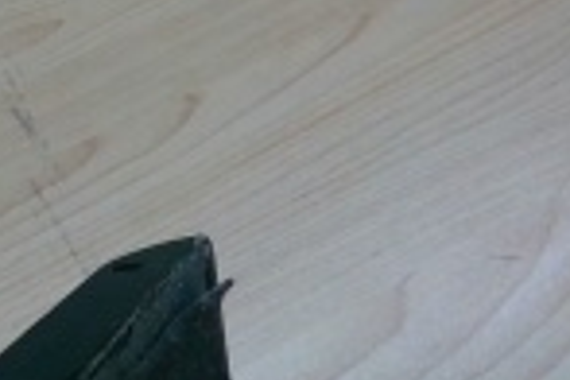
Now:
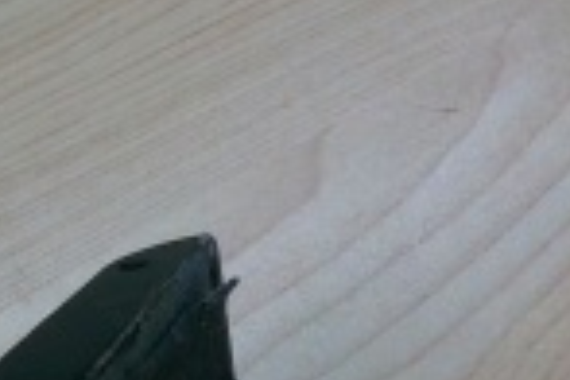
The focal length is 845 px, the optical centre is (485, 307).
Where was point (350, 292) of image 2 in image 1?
out of view
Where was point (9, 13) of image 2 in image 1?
[158, 180]
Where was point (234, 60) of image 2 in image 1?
[335, 217]
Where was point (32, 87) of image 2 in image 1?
hidden
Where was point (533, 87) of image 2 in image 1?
out of view
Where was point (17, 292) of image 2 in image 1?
out of view
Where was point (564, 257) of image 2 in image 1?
out of view
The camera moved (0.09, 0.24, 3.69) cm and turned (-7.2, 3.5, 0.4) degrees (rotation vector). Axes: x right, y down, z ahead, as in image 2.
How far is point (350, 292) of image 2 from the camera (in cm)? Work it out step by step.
In image 1: out of view, so can't triangulate
Estimated depth ~ 17.6 cm
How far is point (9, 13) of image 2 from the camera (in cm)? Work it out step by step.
In image 1: (158, 180)
Lens distortion: small
Corrected for the turn = (158, 180) rotated by (7.2, -3.5, -0.4) degrees = (86, 66)
Disparity in x = 86 - 9 = 77 px
Pixels from centre = 86 - 485 = -399 px
Depth = (focal length * move right - pixels from centre * move ahead) / disparity = (845 * 0.09 - (-399) * 3.69) / 77 = (76.05 - (-1472.31)) / 77 = 1548.36 / 77 = 20.1 cm
